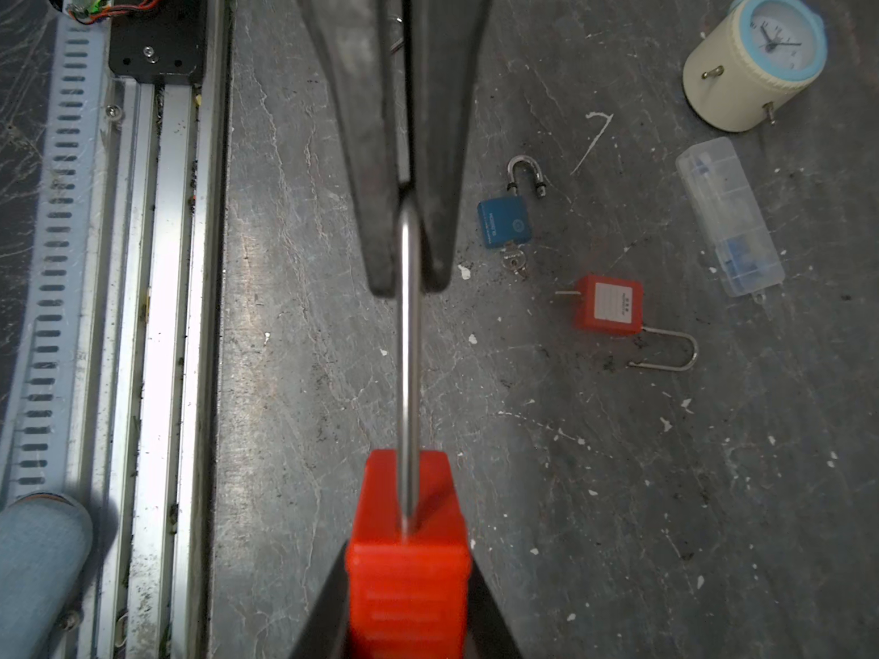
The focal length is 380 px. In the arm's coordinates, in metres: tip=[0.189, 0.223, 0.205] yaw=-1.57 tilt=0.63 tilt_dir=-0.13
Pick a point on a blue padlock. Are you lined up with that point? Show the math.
Blue padlock: pixel (503, 214)
Going straight down, the gripper lands at: (400, 557)
Gap right in the picture ≈ 0.100 m
Gap up in the picture ≈ 0.176 m
Picture right, in the arm's axes = (cos(yaw), sin(yaw)) = (cos(-1.57), sin(-1.57)) = (0.001, -1.000)
Picture up, in the arm's axes = (-sin(yaw), cos(yaw)) = (1.000, 0.001)
Move = gap right × picture right + gap up × picture up = 0.100 × (0.001, -1.000) + 0.176 × (1.000, 0.001) = (0.176, -0.100) m
New position = tip + move = (0.189, 0.223) + (0.176, -0.100) = (0.365, 0.123) m
Length of the move = √(0.176² + (-0.100)²) = 0.202 m
Lined up (within 0.02 m)? 0.202 ≥ 0.02, so no
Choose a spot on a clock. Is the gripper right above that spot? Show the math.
Clock: pixel (760, 58)
Going straight down, the gripper lands at: (400, 557)
Gap right in the picture ≈ 0.292 m
Gap up in the picture ≈ 0.282 m
Picture right, in the arm's axes = (cos(yaw), sin(yaw)) = (cos(-1.57), sin(-1.57)) = (0.001, -1.000)
Picture up, in the arm's axes = (-sin(yaw), cos(yaw)) = (1.000, 0.001)
Move = gap right × picture right + gap up × picture up = 0.292 × (0.001, -1.000) + 0.282 × (1.000, 0.001) = (0.282, -0.292) m
New position = tip + move = (0.189, 0.223) + (0.282, -0.292) = (0.471, -0.069) m
Length of the move = √(0.282² + (-0.292)²) = 0.406 m
Lined up (within 0.02 m)? 0.406 ≥ 0.02, so no
